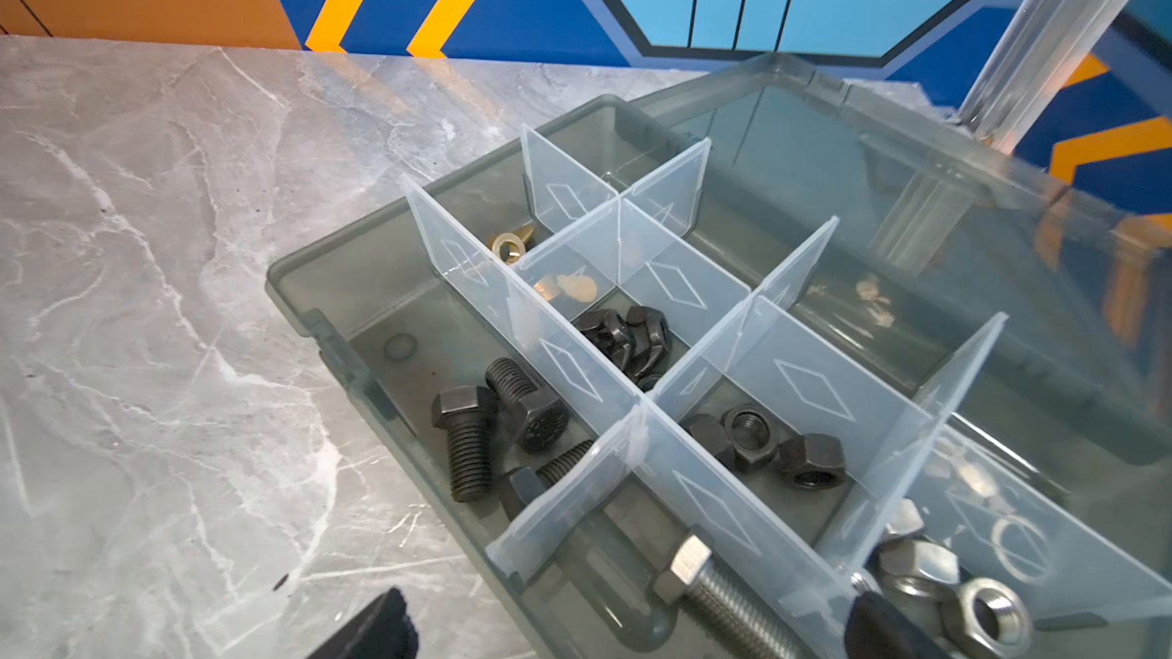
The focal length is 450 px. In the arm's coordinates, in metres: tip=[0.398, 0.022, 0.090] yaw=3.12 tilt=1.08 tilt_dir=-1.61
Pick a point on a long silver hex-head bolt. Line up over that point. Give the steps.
Long silver hex-head bolt: at (742, 623)
Going straight down, the gripper lands at: (615, 647)
Offset right in the image: about 0.041 m
Offset up in the image: about 0.005 m
Image right, in the arm's axes = (cos(yaw), sin(yaw)) = (cos(3.12), sin(3.12)) = (-1.000, 0.022)
Image up, in the arm's axes = (-sin(yaw), cos(yaw)) = (-0.022, -1.000)
Move = offset right * image right + offset up * image up = 0.041 * (-1.000, 0.022) + 0.005 * (-0.022, -1.000) = (-0.041, -0.004) m
New position = tip + move = (0.398, 0.022) + (-0.041, -0.004) = (0.357, 0.018) m
Length of the move = sqrt((-0.041)^2 + (-0.004)^2) = 0.041 m
Lined up to begin with (within 0.02 m)? 0.041 >= 0.02, so no
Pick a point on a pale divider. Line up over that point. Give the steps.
Pale divider: at (568, 191)
Going straight down, the gripper lands at: (615, 647)
Offset right in the image: about -0.026 m
Offset up in the image: about 0.181 m
Image right, in the arm's axes = (cos(yaw), sin(yaw)) = (cos(3.12), sin(3.12)) = (-1.000, 0.022)
Image up, in the arm's axes = (-sin(yaw), cos(yaw)) = (-0.022, -1.000)
Move = offset right * image right + offset up * image up = -0.026 * (-1.000, 0.022) + 0.181 * (-0.022, -1.000) = (0.022, -0.182) m
New position = tip + move = (0.398, 0.022) + (0.022, -0.182) = (0.420, -0.160) m
Length of the move = sqrt(0.022^2 + (-0.182)^2) = 0.183 m
Lined up to begin with (within 0.02 m)? 0.183 >= 0.02, so no
